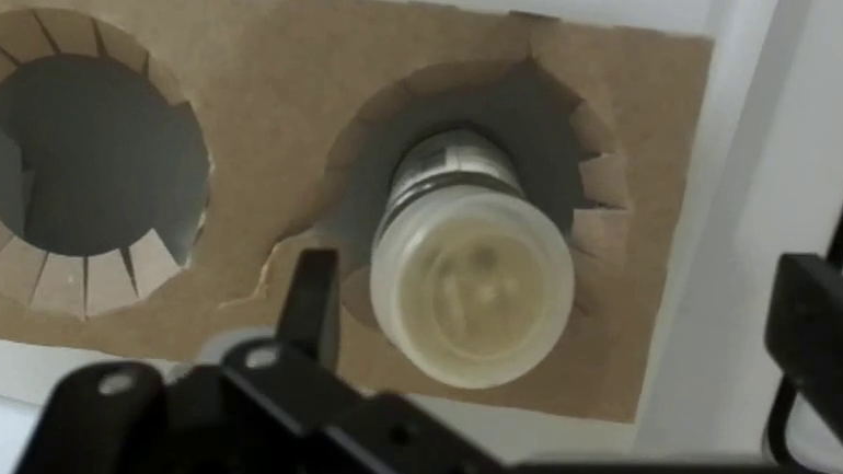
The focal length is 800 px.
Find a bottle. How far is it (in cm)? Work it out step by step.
Position in the image: (470, 264)
Opposite edges: (378, 326), (540, 209)
Size in the image = sqrt((540 - 378)**2 + (326 - 209)**2) = 200 px
Real size ~ 4.5 cm
Depth = focal length * real size / size in the image = 800 * 4.5 / 200 = 18.0 cm
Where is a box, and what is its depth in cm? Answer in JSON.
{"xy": [262, 138], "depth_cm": 20.9}
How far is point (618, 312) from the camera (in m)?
0.22
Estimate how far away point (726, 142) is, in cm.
28.4
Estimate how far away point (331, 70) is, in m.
0.20
